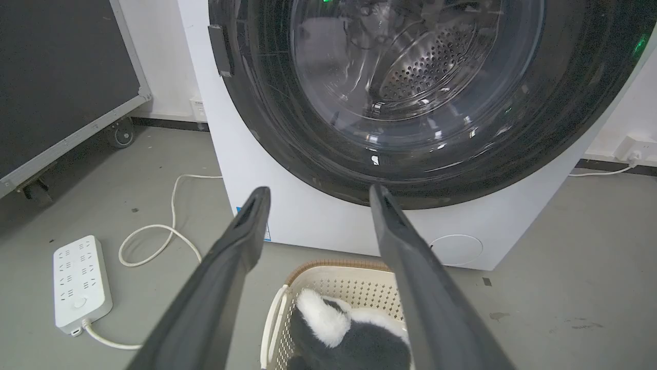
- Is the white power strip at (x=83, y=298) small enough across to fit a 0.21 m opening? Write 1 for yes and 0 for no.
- 1
